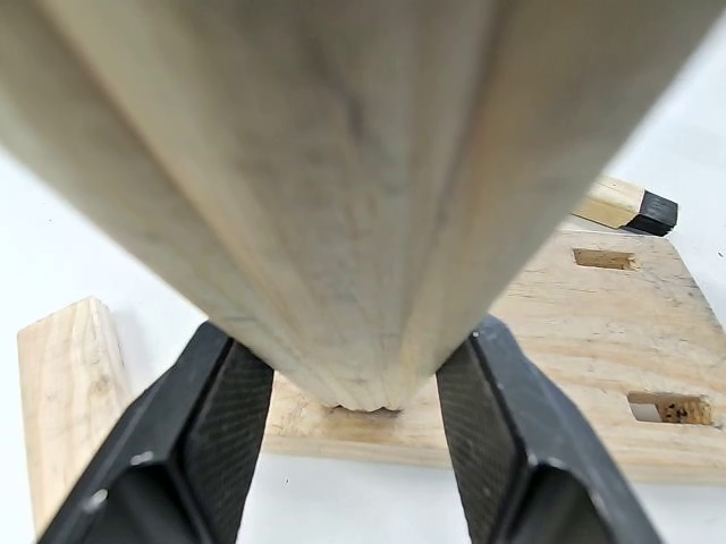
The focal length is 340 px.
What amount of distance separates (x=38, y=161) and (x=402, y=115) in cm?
3.6

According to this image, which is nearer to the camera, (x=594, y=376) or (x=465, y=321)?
(x=465, y=321)

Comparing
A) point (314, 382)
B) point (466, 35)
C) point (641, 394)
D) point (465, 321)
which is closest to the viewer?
point (466, 35)

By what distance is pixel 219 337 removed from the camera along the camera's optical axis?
66mm

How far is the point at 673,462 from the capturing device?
0.347ft

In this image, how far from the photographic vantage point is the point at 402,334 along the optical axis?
62 mm

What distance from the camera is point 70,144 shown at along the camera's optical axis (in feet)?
0.108

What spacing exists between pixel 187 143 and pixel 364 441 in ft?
0.322

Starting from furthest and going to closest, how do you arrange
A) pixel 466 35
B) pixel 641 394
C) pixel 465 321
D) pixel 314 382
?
pixel 641 394 > pixel 314 382 > pixel 465 321 > pixel 466 35

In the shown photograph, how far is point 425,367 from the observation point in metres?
0.074

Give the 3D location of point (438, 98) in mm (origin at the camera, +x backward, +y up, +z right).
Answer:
(-30, 17, 7)

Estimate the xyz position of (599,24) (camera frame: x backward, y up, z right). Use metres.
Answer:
(-0.030, 0.023, 0.021)

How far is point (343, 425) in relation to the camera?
0.109m

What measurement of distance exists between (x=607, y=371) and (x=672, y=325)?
0.119ft

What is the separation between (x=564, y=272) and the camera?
0.146 metres

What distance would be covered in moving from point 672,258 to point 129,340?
248 mm

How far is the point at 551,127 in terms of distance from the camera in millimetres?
33

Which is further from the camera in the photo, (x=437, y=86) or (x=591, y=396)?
(x=591, y=396)

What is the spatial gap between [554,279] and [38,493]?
0.699ft

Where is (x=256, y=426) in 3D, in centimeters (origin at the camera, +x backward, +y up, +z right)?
(-7.4, -3.0, -2.3)

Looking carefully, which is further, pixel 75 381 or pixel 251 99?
pixel 75 381

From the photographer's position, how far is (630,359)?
0.399 feet
